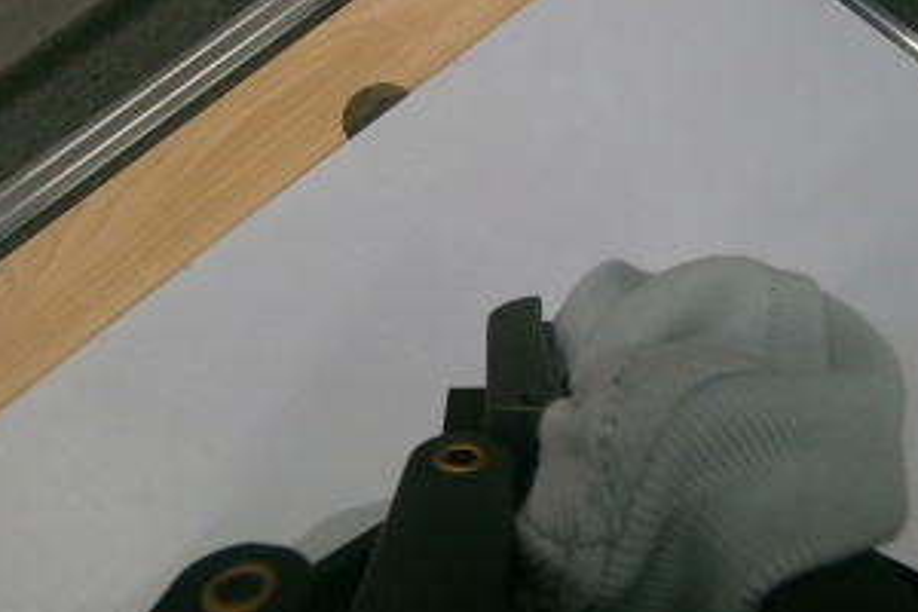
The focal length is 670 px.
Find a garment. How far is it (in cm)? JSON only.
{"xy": [720, 475], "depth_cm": 6.4}
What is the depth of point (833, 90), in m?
0.378
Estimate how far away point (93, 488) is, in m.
0.335
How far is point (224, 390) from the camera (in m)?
0.347
